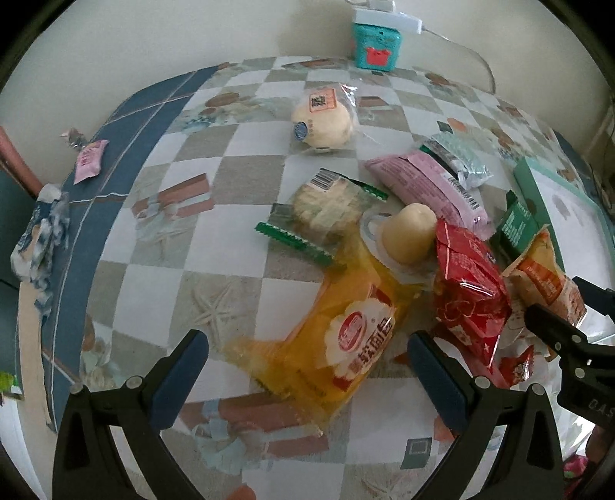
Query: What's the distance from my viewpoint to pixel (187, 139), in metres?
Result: About 0.234 m
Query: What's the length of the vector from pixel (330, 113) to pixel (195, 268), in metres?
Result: About 0.174 m
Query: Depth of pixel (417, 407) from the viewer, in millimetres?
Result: About 124 mm
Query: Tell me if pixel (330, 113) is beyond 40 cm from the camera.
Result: No
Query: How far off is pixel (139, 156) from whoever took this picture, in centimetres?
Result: About 23.3 cm
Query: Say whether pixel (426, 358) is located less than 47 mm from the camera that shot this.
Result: No
